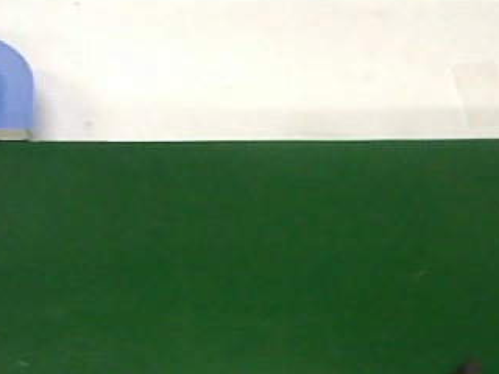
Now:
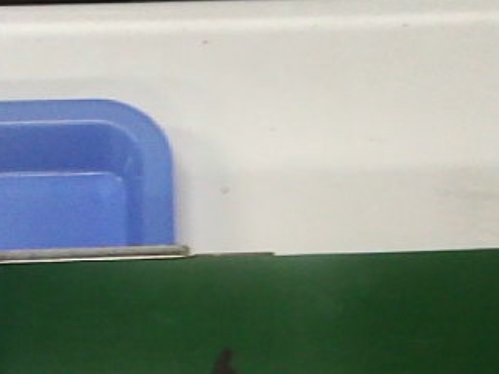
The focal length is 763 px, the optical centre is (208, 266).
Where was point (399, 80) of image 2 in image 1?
[253, 39]
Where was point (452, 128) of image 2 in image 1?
[298, 79]
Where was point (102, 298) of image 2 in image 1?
out of view
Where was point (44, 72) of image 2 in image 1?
out of view
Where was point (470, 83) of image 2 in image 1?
[315, 44]
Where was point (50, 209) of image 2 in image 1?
out of view
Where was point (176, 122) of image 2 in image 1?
[46, 66]
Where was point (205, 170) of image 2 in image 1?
[70, 107]
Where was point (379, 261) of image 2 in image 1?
[210, 148]
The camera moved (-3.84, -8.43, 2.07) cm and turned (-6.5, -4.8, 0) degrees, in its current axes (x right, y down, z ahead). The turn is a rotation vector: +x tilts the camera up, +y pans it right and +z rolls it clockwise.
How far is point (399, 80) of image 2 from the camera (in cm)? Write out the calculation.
Same point in image 1: (253, 39)
Lens distortion: small
Without the rotation = (253, 39) rotated by (6.5, 4.8, 0) degrees = (321, -61)
Parallax in y = -61 - 80 = -141 px
Pixels from centre = -61 - 266 = -327 px
Depth = (focal length * move down - pixels from centre * move ahead) / parallax = (763 * (-8.43) - (-327) * 2.07) / (-141) = (-6432.09 - (-676.89)) / (-141) = -5755.2 / (-141) = 40.8 cm
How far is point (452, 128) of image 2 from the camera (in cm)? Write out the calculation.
Same point in image 1: (298, 79)
Lens distortion: small
Without the rotation = (298, 79) rotated by (6.5, 4.8, 0) degrees = (368, -19)
Parallax in y = -19 - 128 = -147 px
Pixels from centre = -19 - 266 = -285 px
Depth = (focal length * move down - pixels from centre * move ahead) / parallax = (763 * (-8.43) - (-285) * 2.07) / (-147) = (-6432.09 - (-589.95)) / (-147) = -5842.14 / (-147) = 39.7 cm
